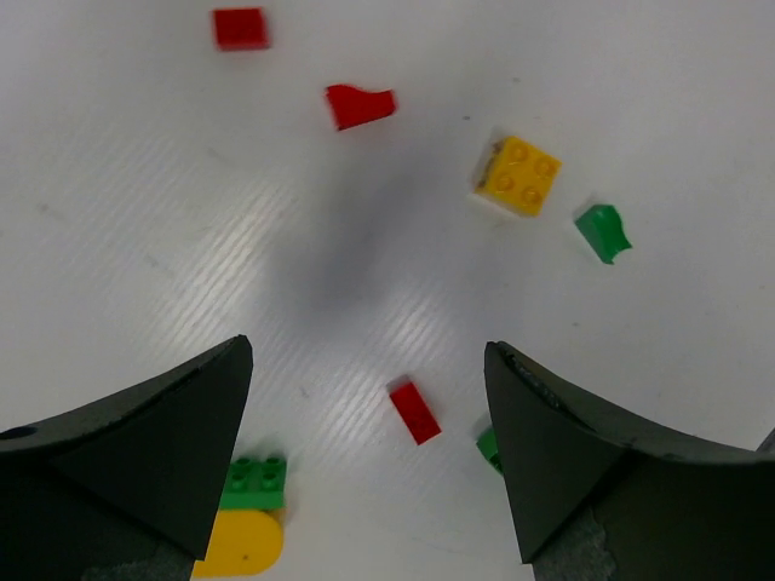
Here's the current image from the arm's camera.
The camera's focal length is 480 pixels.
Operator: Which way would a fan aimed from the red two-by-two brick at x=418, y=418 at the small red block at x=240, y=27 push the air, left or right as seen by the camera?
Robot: left
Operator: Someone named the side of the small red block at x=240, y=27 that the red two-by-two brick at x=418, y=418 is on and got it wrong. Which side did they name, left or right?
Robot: left
